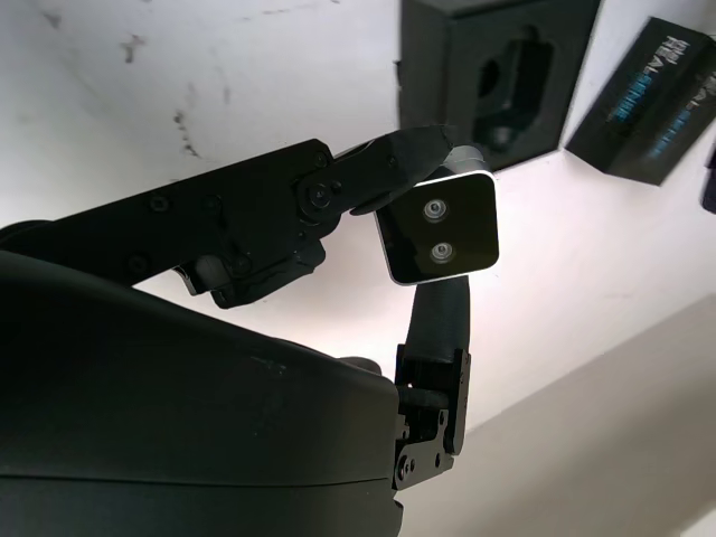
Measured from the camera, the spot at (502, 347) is 0.519 metres away.
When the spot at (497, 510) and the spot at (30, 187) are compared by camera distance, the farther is the spot at (497, 510).
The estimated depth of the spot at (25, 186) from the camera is 0.177 metres.
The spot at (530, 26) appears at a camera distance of 0.190 metres.
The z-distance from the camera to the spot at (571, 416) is 0.681 metres.
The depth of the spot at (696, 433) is 0.663 metres.
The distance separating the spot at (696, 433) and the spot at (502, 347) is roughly 0.402 metres.
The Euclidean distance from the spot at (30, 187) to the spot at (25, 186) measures 0.002 metres.
